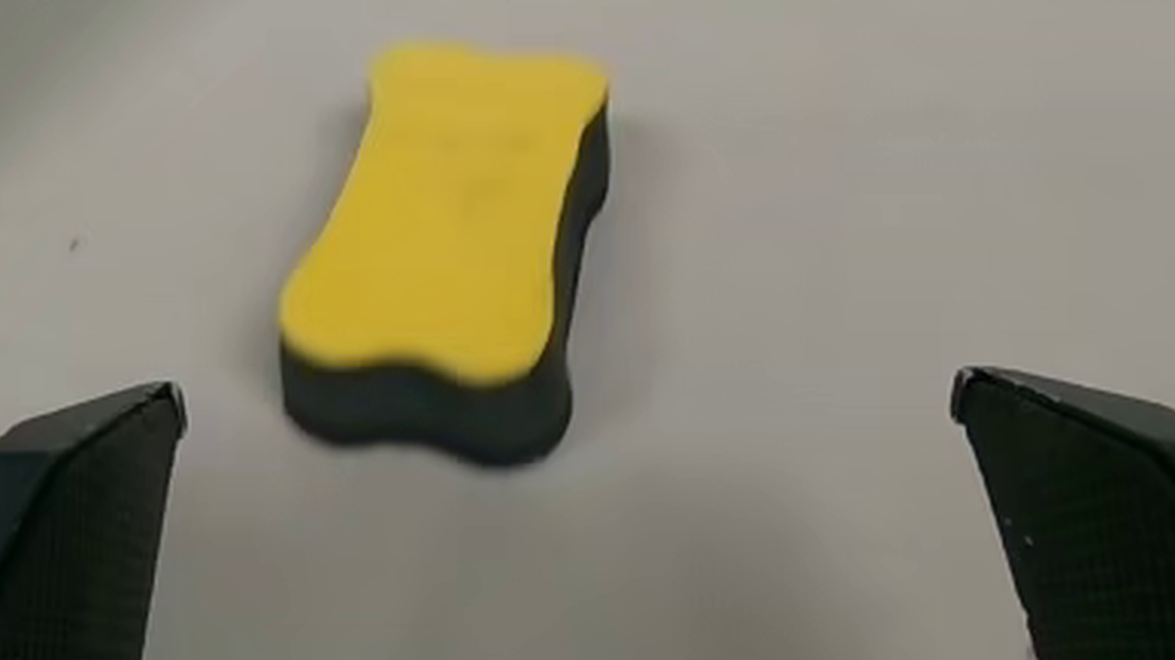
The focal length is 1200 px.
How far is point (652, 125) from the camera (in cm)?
18.8
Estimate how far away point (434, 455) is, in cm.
14.9
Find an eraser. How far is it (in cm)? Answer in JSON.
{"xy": [443, 243], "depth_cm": 15.2}
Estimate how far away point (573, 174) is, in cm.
16.0
